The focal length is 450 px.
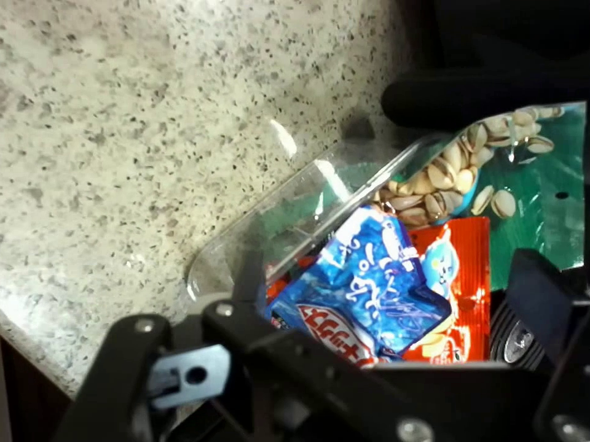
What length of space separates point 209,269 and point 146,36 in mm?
135

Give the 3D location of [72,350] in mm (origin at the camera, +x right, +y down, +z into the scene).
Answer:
(-122, 71, 250)

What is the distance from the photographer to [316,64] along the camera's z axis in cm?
28.5

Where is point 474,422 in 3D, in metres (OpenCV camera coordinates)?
(0.032, 0.036, 0.080)

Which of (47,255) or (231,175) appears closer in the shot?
(47,255)

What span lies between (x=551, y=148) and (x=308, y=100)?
144mm

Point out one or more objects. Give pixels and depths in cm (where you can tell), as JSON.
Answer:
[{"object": "green sachet", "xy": [550, 227], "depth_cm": 26.4}, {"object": "speckled countertop", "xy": [94, 154], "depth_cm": 22.7}, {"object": "blue sachet", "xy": [359, 276], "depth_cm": 21.4}, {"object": "clear plastic bowl", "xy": [291, 211]}, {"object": "red-orange sachet", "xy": [472, 292], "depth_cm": 25.3}]

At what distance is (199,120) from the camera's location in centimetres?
25.3

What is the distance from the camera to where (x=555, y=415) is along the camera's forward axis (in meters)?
0.071

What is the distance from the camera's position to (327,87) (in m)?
0.295

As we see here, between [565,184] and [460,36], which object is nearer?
[565,184]

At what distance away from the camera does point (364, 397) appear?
0.076 meters

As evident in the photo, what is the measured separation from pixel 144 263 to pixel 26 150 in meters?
0.084

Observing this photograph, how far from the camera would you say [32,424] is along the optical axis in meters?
0.381

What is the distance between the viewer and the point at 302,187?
0.295 meters

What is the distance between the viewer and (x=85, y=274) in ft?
0.794

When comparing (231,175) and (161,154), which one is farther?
(231,175)

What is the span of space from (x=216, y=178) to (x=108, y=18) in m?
0.098
